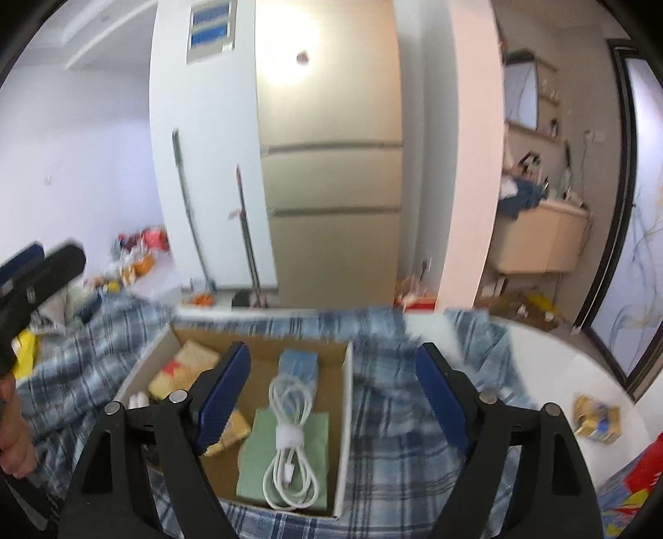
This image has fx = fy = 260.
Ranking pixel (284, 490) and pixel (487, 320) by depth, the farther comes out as pixel (487, 320).
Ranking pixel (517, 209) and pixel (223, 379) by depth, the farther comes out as pixel (517, 209).
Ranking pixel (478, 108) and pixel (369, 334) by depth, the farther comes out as pixel (478, 108).
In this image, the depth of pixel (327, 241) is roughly 999 mm.
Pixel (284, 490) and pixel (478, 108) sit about 1234 mm from each other.
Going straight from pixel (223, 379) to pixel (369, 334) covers 271 mm.
